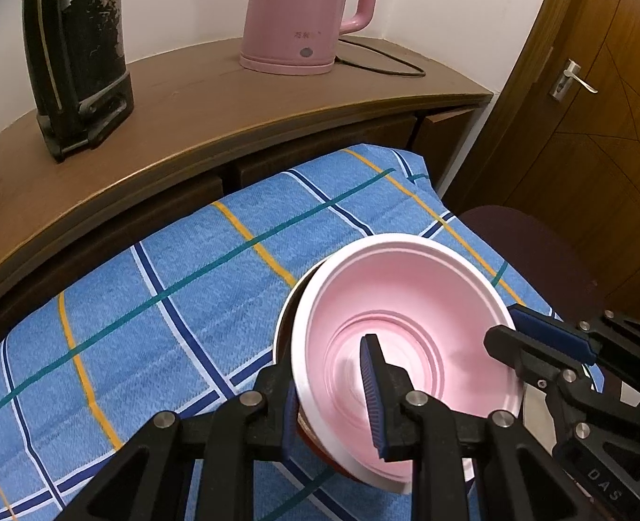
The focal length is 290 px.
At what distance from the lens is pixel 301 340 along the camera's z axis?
0.370 ft

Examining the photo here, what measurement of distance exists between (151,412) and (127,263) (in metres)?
0.114

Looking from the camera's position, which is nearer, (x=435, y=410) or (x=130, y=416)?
(x=435, y=410)

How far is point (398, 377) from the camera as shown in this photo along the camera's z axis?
94 millimetres

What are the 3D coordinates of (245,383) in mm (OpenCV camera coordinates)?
(-46, 75, 160)

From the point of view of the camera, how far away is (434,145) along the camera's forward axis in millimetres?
463

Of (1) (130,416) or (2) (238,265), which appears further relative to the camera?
(2) (238,265)

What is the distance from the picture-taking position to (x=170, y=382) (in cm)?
15.3

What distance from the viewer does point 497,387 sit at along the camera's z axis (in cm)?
11.8

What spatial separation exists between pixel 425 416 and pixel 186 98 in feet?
1.074

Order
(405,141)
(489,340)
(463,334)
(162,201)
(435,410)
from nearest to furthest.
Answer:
(435,410) → (489,340) → (463,334) → (162,201) → (405,141)

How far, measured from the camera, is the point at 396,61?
45.3cm

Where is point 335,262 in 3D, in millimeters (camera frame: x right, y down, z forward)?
(7, 1, 136)

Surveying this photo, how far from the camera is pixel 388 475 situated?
0.270ft

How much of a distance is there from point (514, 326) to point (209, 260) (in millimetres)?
210

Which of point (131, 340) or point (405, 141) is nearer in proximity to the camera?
point (131, 340)

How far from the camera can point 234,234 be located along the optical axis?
0.722 feet

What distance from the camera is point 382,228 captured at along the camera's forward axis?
24.7 cm

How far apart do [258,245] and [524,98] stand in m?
0.625

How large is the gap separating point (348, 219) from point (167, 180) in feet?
0.515

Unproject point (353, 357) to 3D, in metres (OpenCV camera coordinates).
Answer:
(0.019, 0.057, 0.161)

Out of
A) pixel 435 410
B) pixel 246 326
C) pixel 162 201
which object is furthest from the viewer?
pixel 162 201

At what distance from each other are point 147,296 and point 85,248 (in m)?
0.077
